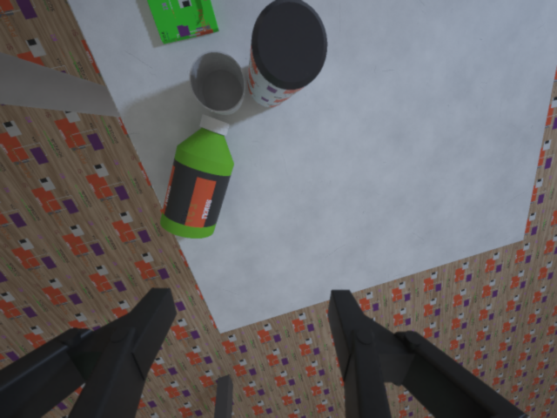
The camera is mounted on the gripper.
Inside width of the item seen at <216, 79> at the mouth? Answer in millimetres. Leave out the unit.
49

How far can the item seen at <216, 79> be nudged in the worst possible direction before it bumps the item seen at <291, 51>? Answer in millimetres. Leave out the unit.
5

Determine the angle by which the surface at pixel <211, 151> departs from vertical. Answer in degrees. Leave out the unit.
51

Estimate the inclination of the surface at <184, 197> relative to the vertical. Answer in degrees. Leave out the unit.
75

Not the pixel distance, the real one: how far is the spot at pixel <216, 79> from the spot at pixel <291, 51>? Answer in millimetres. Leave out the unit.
144

